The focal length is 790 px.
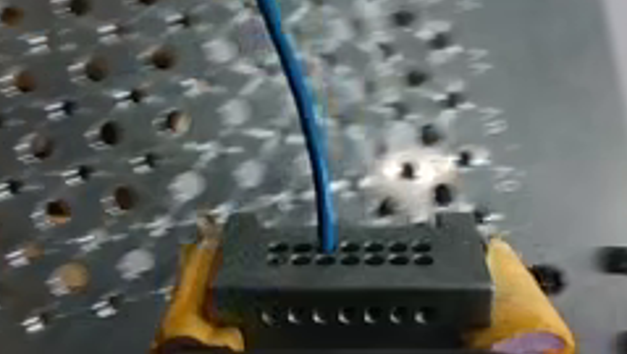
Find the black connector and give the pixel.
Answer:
(355,276)

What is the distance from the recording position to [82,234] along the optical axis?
0.24m

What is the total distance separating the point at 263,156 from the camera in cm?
24.7

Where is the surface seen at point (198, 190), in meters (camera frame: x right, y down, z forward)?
(-0.035, 0.004, 0.244)

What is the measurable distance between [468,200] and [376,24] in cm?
6.5

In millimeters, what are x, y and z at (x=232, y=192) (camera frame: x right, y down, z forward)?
(-25, 5, 246)

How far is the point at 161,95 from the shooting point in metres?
0.24

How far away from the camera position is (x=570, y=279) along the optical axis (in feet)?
0.88

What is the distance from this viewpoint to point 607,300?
0.27 meters

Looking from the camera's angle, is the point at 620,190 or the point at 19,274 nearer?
the point at 19,274

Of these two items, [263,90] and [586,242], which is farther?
[586,242]

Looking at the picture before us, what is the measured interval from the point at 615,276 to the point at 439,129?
8.0 cm

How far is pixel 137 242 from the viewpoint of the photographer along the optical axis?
9.47 inches

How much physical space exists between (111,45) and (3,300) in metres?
0.08

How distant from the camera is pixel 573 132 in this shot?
266 millimetres

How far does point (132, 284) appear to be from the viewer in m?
0.24

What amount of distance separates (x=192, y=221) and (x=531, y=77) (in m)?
0.12
